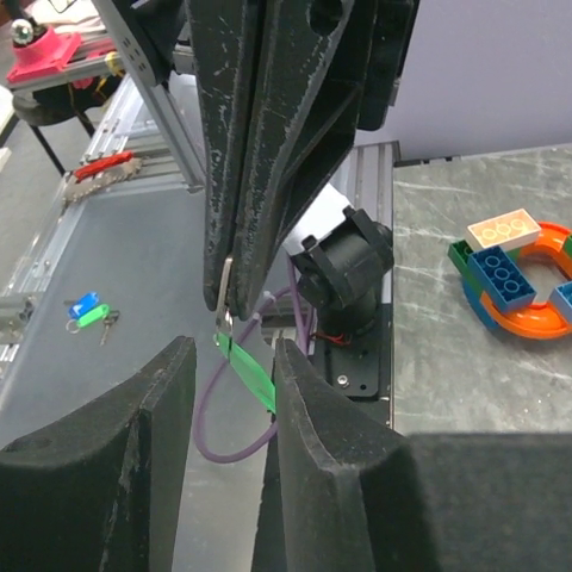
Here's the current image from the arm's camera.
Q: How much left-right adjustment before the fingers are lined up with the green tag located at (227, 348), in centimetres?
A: Left by 0.2 cm.
